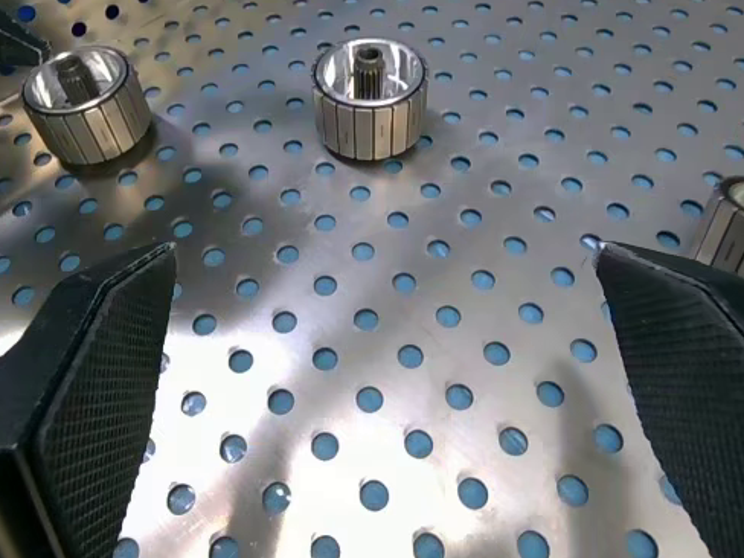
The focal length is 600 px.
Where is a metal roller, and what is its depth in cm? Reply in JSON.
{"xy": [369, 80], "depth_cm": 18.2}
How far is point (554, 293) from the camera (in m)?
0.16
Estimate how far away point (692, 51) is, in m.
0.22
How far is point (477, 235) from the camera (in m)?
0.17
